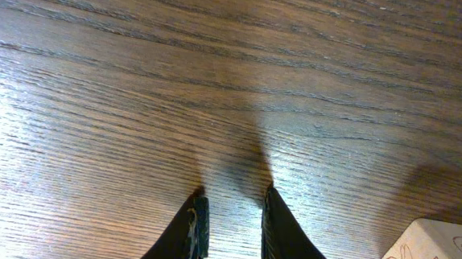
[INFO] the block at pixel (433, 239) left or right of hand: right
